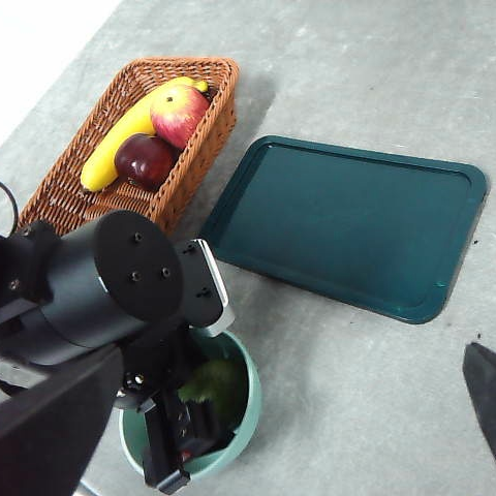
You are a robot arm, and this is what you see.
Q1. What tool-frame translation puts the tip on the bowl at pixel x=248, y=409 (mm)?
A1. Left by 32 millimetres, down by 156 millimetres and forward by 163 millimetres.

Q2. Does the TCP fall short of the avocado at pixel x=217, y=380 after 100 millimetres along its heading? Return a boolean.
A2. True

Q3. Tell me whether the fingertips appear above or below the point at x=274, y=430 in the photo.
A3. Above.

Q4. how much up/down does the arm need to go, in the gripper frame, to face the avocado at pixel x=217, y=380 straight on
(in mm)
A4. Down by 151 millimetres.

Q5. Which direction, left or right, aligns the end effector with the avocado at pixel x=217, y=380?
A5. Left.

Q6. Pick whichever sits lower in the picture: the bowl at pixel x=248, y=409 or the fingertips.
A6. The bowl at pixel x=248, y=409.

